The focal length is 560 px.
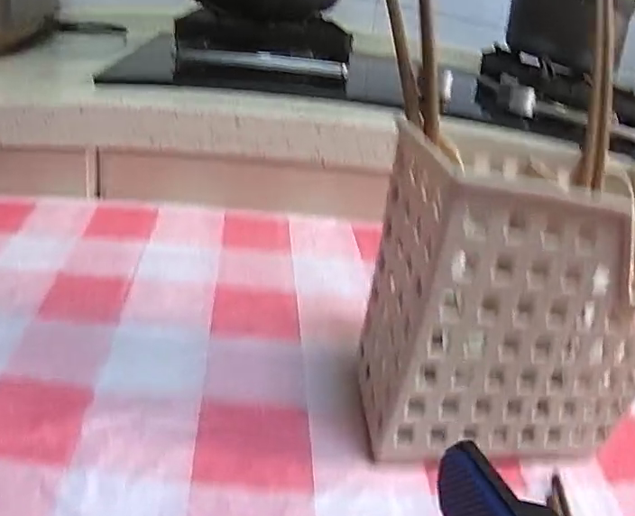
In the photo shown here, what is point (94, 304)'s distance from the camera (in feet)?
1.10

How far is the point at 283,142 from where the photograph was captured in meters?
0.45

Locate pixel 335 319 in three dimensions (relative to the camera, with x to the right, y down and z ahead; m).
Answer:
(0.012, 0.040, 0.364)

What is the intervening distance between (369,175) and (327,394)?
0.24m

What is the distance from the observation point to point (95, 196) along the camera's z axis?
47.7 cm

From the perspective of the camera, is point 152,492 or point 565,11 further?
point 565,11

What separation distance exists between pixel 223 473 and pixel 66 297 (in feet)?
0.57

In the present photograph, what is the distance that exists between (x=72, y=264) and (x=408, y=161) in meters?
0.26

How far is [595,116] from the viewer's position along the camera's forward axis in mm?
265

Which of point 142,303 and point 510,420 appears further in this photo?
point 142,303

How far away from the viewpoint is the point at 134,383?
0.28 m

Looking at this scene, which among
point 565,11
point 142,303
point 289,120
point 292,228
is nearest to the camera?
point 142,303

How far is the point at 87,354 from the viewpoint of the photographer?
29.1 centimetres

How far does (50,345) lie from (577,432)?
0.983 ft

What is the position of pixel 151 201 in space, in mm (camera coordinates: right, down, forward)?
(-148, -52, 483)

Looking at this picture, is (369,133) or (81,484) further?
(369,133)

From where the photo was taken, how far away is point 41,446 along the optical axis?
226 mm

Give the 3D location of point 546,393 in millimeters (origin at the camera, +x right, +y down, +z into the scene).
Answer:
(110, 61, 242)

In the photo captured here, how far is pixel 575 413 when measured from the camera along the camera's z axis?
25.2 centimetres

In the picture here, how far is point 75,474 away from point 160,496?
4.0cm

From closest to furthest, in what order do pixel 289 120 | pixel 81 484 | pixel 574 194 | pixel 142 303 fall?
pixel 574 194, pixel 81 484, pixel 142 303, pixel 289 120

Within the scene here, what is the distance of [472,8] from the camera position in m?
0.98

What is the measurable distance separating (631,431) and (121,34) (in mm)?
890
